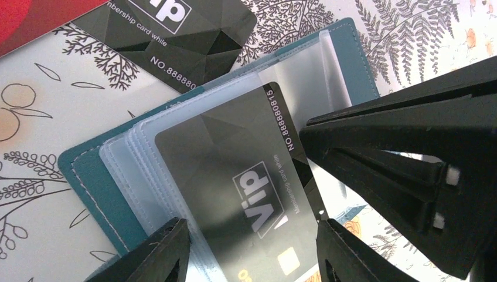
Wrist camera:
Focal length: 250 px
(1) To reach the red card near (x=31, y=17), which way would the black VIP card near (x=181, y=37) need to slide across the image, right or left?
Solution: Left.
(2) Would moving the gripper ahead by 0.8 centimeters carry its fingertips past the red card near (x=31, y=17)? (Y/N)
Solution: N.
